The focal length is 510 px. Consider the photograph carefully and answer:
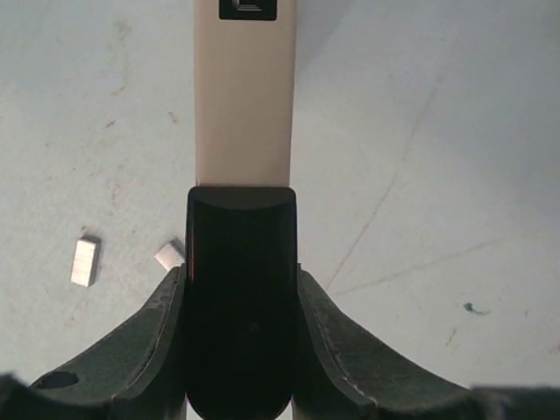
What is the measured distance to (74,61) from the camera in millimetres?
283

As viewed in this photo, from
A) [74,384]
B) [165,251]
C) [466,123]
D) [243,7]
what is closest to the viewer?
[74,384]

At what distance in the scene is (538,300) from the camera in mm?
258

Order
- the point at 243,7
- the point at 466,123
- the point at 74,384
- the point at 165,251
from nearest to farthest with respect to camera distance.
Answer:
1. the point at 74,384
2. the point at 243,7
3. the point at 466,123
4. the point at 165,251

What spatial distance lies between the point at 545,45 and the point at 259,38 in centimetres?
18.9

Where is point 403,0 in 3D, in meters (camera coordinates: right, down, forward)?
(0.060, -0.103, 0.255)

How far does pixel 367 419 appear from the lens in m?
0.05

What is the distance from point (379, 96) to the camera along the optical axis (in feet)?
0.85

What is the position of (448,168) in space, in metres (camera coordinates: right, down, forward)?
(0.083, -0.021, 0.259)

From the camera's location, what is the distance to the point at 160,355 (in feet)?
0.27

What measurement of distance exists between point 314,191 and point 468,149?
0.08 meters

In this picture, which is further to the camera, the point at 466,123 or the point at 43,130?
the point at 43,130

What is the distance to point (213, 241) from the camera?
4.60 inches

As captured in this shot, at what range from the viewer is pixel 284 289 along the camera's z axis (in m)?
0.12

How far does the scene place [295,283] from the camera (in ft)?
0.40

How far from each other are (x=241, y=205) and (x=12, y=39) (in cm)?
24.5

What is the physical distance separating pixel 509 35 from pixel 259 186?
189mm

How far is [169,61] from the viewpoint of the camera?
0.901ft

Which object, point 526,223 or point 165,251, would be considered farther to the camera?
point 165,251

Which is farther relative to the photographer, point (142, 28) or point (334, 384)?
point (142, 28)

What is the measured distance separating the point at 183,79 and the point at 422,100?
125 millimetres

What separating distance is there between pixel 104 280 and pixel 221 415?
19.4cm

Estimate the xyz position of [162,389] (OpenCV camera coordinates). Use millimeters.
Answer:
(-17, 26, 71)
